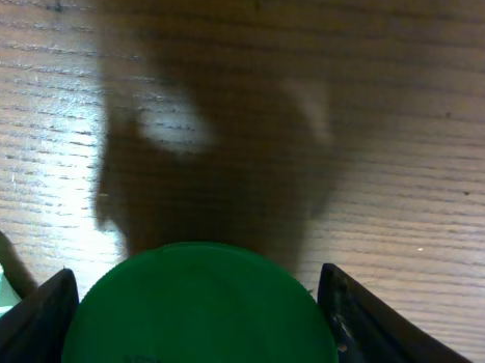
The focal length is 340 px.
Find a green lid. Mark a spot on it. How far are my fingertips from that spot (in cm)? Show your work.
Where the fingertips would meet: at (192, 298), depth ≈ 9.5 cm
Green lid: at (197, 302), depth ≈ 7.6 cm
Ahead = object depth - fingertip depth = 7.6 - 9.5 = -1.9 cm
Right of the fingertips ≈ 0.1 cm
Down from the fingertips ≈ -0.6 cm
Total distance = √(ahead² + right² + down²) = √((-1.9)² + 0.1² + (-0.6)²) = 2.0 cm
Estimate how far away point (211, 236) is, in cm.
11.2
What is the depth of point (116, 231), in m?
0.111
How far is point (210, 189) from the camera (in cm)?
10.2
